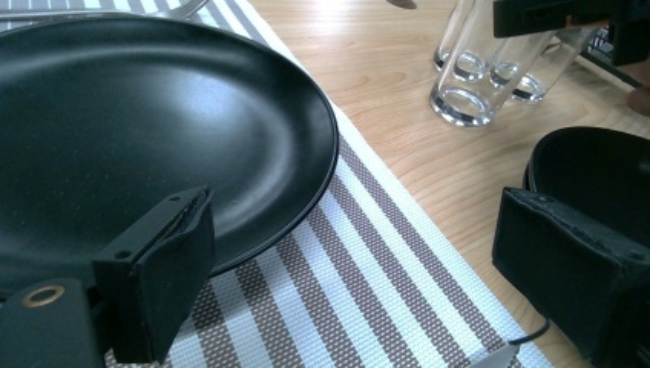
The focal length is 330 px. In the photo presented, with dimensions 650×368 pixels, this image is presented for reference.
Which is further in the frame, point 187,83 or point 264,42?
point 264,42

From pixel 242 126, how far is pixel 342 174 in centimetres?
7.1

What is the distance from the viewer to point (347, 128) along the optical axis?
244 millimetres

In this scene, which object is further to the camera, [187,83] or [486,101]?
[486,101]

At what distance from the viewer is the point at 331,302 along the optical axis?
15.4 centimetres

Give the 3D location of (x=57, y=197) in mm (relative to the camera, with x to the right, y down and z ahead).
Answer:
(-126, 6, 156)

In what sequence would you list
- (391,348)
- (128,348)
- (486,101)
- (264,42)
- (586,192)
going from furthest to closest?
(264,42) > (486,101) > (586,192) > (391,348) > (128,348)

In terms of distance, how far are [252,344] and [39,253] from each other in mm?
93

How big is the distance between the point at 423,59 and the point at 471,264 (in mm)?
243

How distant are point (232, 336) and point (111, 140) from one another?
0.128 m

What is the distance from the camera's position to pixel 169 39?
0.238 meters

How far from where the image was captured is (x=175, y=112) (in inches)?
8.25

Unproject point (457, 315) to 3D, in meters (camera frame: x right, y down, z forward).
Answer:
(0.066, 0.065, 0.163)

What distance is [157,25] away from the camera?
235 millimetres

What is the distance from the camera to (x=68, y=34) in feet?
0.686

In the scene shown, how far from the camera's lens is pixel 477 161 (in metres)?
0.251

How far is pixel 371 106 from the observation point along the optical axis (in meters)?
0.271

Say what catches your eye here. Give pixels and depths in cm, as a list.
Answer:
- black plate (155,129): 19.7 cm
- placemat (368,293): 16.1 cm
